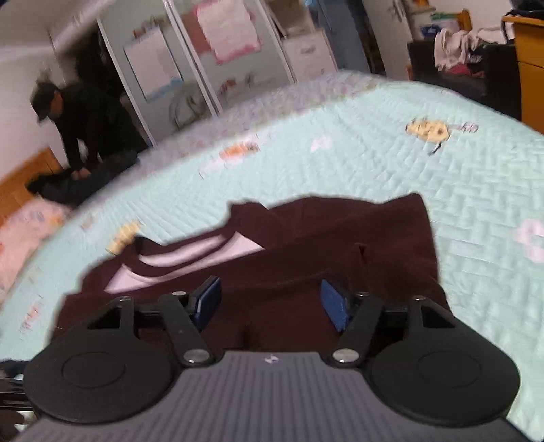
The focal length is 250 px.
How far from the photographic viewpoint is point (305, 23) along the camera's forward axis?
1.97 meters

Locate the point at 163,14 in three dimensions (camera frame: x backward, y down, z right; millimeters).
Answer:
(-1521, -1806, -955)

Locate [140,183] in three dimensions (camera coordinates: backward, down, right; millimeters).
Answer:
(-732, -119, -421)

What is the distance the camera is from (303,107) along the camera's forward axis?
0.72 meters

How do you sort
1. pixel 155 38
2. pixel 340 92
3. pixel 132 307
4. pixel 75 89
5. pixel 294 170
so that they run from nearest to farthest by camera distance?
pixel 132 307 → pixel 294 170 → pixel 340 92 → pixel 75 89 → pixel 155 38

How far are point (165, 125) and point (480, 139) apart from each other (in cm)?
243.9

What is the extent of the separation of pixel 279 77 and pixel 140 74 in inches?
50.57

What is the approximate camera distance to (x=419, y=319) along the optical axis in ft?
0.22

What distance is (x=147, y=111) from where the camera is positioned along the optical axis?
80.79 inches

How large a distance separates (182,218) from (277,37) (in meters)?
2.05

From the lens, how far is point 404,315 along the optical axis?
0.08 meters

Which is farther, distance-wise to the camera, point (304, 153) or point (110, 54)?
point (110, 54)

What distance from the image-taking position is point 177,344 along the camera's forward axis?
60mm

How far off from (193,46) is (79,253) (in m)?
2.03

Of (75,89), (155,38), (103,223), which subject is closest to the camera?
(103,223)

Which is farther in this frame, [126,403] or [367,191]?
[367,191]

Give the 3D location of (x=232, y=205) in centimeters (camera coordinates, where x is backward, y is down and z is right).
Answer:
(-30.8, -1.8, -4.9)

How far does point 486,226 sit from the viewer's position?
15.8 centimetres

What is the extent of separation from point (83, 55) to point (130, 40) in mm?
657

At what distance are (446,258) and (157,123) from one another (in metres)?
2.51

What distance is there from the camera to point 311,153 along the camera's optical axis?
40.4 cm

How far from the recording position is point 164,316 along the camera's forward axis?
0.08 m

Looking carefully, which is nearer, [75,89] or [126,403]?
[126,403]
